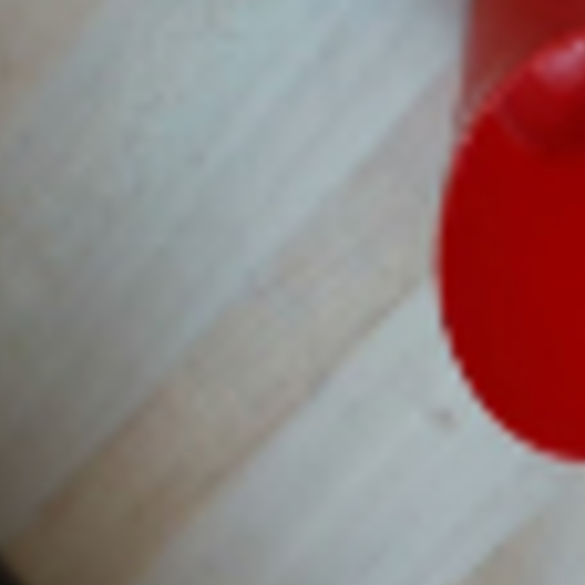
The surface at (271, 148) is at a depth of 35.9 cm.
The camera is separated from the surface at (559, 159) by 34.3 cm.
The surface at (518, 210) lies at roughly 32.8 cm from the camera.
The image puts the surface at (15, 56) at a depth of 35.6 cm.
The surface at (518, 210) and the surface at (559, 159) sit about 2.4 cm from each other.
